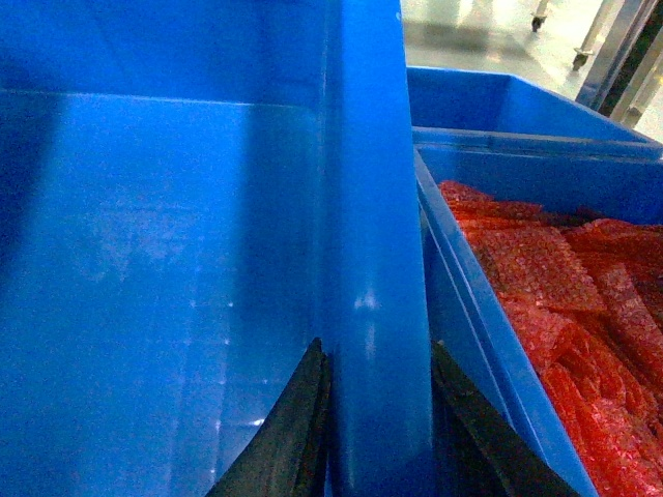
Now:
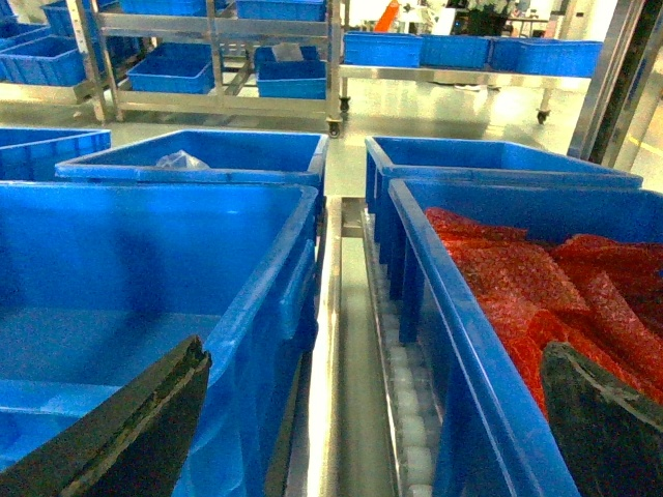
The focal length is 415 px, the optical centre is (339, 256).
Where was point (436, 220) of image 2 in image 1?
[450, 193]
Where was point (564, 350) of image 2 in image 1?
on the gripper
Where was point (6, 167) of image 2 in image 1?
out of view
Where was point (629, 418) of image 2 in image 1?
on the gripper
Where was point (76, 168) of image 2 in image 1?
hidden
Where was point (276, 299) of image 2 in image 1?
hidden
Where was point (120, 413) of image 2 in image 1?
on the gripper
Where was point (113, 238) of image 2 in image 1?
hidden
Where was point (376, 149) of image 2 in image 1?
hidden
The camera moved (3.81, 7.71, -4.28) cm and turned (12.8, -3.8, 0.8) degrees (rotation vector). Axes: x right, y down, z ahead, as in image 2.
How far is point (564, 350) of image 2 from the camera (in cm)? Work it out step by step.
In image 1: it moves with the camera, so can't triangulate
Depth ≈ 9.3 cm
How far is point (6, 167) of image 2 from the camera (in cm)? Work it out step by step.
In image 1: out of view, so can't triangulate
Depth ≈ 69.1 cm
